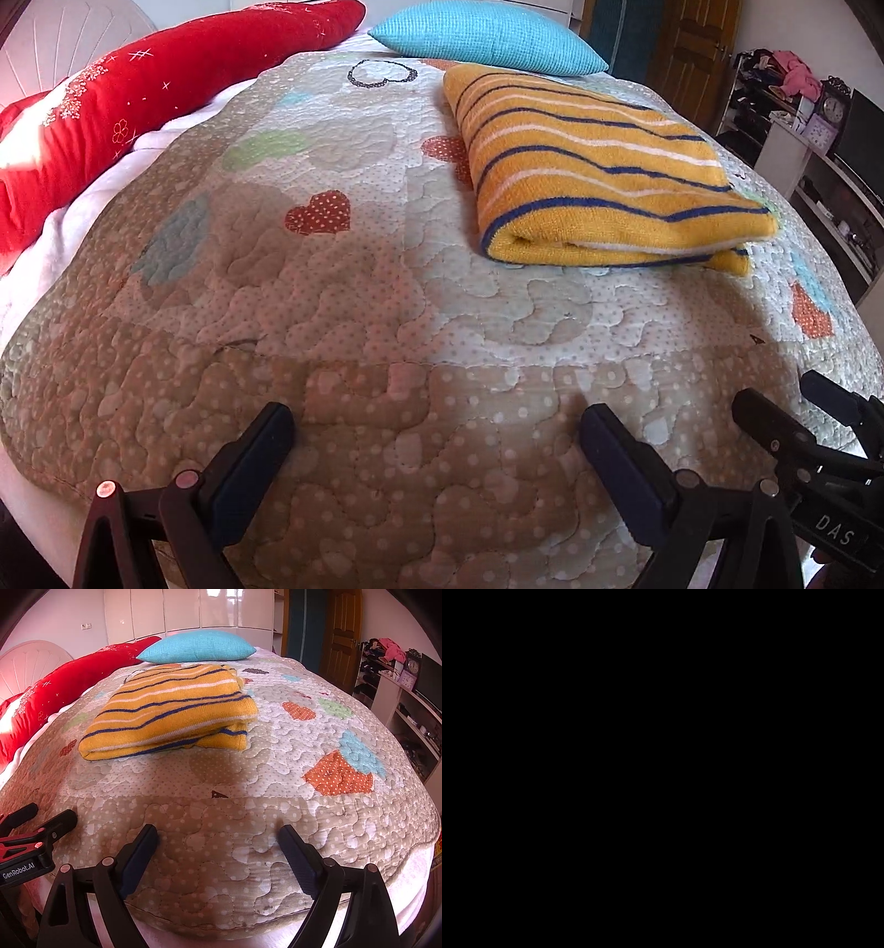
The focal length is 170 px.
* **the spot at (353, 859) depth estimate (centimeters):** 9.2
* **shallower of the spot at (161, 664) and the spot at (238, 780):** spot at (238, 780)
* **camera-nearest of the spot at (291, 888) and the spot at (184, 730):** spot at (291, 888)
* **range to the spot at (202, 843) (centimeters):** 11.2
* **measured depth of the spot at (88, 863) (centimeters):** 9.3
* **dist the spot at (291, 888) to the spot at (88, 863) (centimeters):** 15.1
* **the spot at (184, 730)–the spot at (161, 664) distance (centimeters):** 61.1
